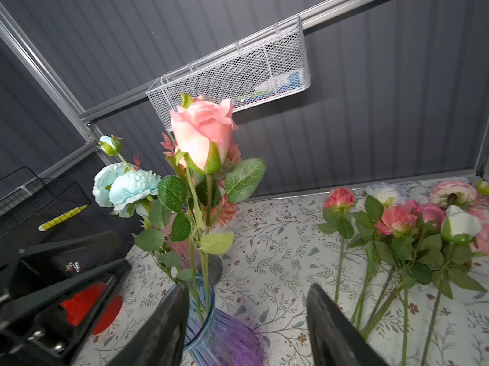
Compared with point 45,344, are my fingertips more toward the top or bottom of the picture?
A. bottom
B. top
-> B
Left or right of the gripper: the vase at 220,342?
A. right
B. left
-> B
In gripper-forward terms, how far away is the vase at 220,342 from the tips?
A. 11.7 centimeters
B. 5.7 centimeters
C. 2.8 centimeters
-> A
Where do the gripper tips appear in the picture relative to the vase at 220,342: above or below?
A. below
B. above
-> B
